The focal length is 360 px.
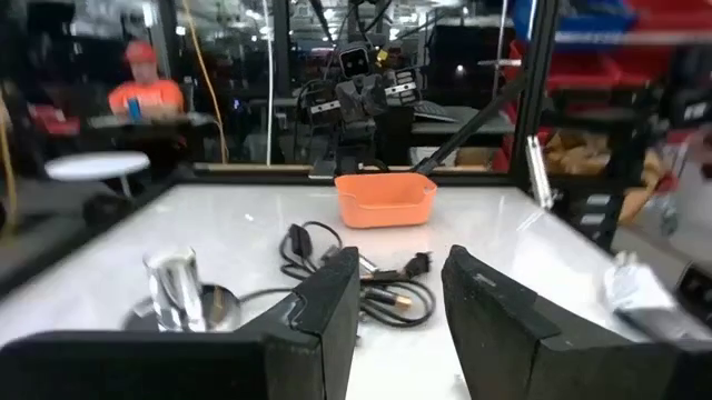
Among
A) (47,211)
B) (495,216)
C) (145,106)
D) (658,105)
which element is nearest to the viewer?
(495,216)

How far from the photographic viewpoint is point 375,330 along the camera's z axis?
0.338m

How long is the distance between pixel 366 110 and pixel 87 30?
3.213 meters

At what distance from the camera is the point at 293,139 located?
3.649 ft

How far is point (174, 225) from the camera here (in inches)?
22.08

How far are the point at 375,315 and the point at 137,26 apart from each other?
3.494 m

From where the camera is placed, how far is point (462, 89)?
2889 mm

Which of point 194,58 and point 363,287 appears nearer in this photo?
point 363,287

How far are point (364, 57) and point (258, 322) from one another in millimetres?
574

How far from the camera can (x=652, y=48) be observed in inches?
80.91

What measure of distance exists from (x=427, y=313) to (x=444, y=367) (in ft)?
0.206

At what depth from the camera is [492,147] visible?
3.645 ft

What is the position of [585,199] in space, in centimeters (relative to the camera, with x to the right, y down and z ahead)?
(48.4, -1.0, 76.4)

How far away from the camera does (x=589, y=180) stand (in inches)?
30.29

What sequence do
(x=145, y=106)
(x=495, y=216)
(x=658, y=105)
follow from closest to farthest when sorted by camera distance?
(x=495, y=216) < (x=658, y=105) < (x=145, y=106)

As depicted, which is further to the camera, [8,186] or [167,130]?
[8,186]

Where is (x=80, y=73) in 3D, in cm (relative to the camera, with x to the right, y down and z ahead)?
(-213.7, -100.1, 273.3)

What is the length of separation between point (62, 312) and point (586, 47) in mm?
2521

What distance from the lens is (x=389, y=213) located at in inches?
21.94

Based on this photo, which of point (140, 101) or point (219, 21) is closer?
point (140, 101)

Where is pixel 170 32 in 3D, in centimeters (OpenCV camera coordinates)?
(-157.4, -143.3, 298.1)

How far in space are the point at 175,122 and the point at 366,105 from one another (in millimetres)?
1801

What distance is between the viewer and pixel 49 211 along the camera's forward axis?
2.652 metres
